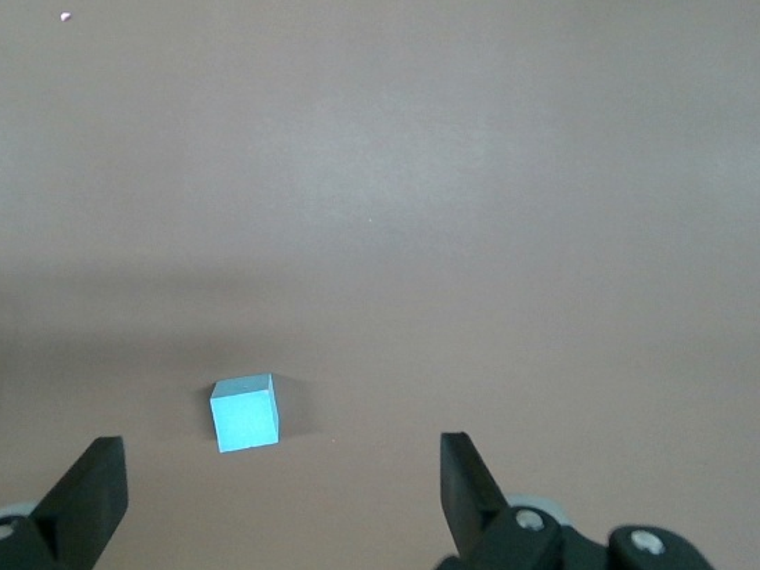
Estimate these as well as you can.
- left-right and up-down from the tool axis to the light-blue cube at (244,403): left by 6.4 cm, down by 14.6 cm
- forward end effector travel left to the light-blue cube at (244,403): 37.1 cm
